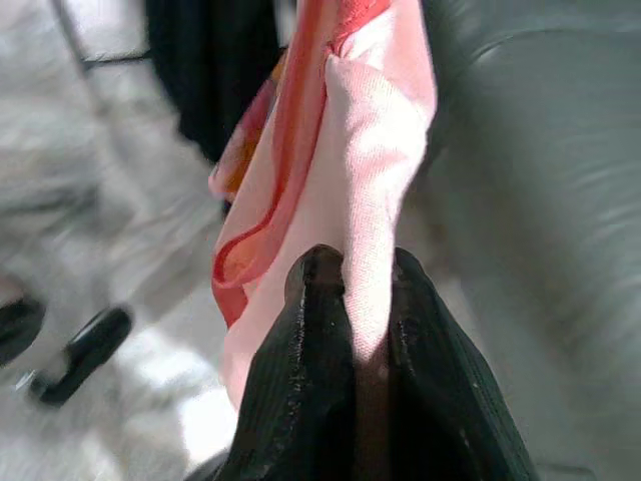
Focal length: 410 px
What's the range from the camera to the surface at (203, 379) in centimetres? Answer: 67.7 cm
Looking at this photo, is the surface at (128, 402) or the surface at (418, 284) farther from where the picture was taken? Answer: the surface at (128, 402)
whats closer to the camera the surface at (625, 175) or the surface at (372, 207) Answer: the surface at (372, 207)
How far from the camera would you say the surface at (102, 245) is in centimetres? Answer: 77.9 cm
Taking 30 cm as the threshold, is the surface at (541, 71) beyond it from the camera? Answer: yes
